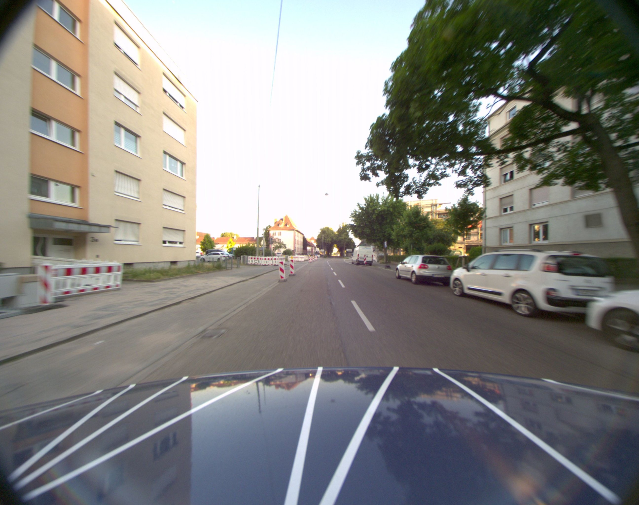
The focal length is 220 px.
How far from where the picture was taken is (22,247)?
29.2 ft

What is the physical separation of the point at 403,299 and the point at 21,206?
15.1 metres

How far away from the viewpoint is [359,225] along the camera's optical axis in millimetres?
33307

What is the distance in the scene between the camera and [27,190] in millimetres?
9066

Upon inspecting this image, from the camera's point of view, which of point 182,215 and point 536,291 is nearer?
point 536,291

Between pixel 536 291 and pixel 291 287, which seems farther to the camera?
pixel 291 287

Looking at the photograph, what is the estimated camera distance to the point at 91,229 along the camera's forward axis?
10.4 meters

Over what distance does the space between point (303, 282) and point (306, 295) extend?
166 inches

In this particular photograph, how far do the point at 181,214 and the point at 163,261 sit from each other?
408 cm

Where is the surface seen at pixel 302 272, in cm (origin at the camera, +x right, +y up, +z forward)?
(-164, -158, 1988)

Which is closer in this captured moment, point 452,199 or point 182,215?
point 182,215

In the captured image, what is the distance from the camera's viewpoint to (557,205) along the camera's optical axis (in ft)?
55.5

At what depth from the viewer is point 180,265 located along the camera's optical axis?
17912mm

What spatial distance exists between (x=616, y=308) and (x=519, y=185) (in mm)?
22348

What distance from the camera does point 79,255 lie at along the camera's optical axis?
36.6 feet

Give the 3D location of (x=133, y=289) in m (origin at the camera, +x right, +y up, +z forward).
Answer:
(-8.22, -1.51, 9.87)

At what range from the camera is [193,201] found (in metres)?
19.5

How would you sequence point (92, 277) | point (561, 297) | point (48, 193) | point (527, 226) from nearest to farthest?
point (561, 297) < point (92, 277) < point (48, 193) < point (527, 226)

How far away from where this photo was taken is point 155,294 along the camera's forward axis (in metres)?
8.91

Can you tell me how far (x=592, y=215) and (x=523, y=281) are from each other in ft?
53.6

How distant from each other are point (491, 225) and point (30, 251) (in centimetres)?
3311

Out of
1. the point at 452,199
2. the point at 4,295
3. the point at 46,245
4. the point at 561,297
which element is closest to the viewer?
the point at 561,297

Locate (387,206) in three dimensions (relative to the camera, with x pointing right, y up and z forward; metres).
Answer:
(10.62, 7.78, 35.81)
